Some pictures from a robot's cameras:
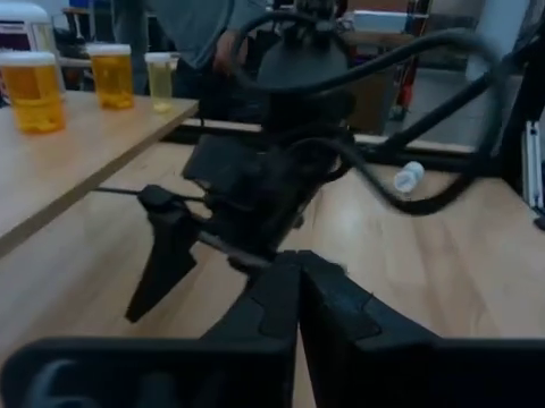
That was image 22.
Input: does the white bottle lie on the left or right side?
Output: left
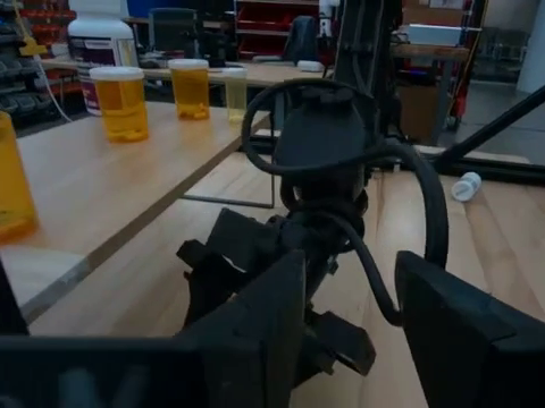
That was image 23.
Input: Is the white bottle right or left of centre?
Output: left
